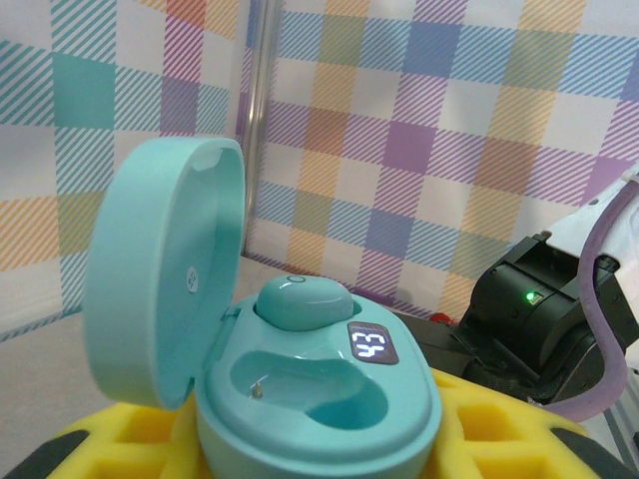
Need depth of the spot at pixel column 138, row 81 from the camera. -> ~58.3 centimetres.
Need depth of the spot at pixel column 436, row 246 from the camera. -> ~77.4 centimetres.
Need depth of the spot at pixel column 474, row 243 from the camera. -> ~74.3 centimetres.
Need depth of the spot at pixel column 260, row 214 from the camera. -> ~92.4 centimetres.
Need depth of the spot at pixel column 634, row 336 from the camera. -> ~22.8 centimetres.
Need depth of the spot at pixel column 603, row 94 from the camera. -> ~61.8 centimetres.
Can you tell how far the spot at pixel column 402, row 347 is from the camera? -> ~7.3 centimetres.
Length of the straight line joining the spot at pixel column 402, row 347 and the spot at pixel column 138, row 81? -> ~63.7 centimetres.
